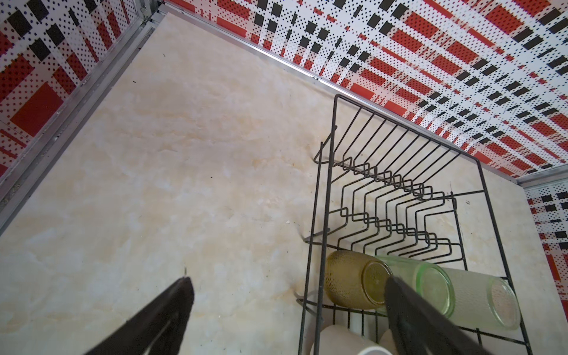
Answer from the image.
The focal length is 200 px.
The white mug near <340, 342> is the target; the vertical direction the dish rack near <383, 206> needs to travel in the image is down.
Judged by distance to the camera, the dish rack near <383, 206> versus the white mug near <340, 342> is farther.
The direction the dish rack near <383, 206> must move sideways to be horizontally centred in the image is left.
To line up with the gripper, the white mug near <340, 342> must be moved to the left in this image.
